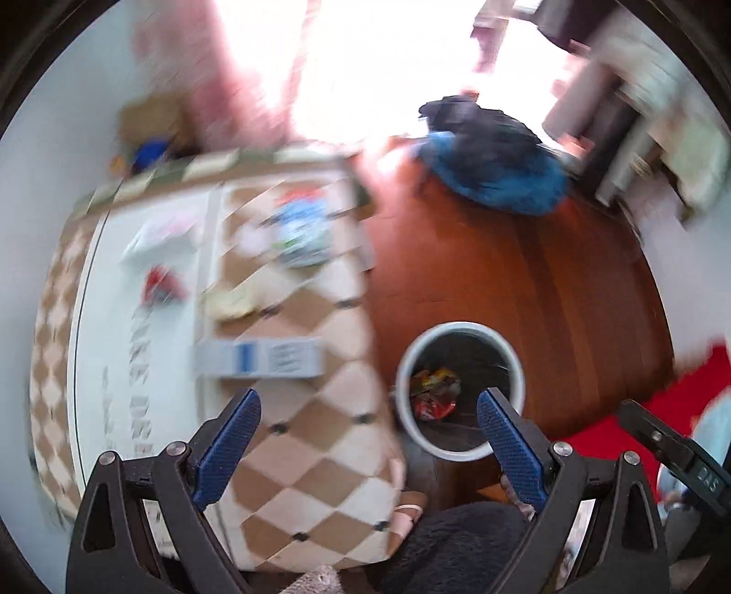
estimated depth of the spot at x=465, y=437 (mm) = 516
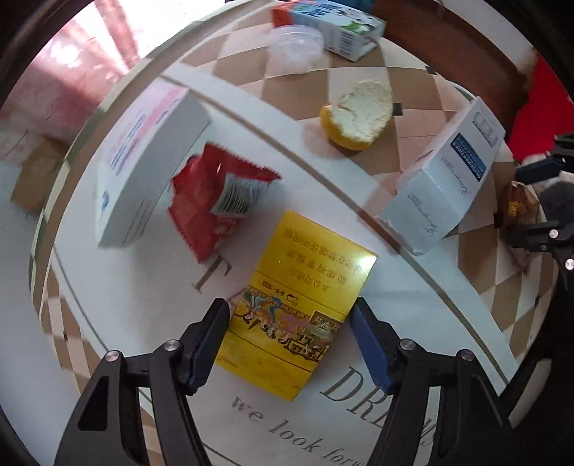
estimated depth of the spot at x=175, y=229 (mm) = 129
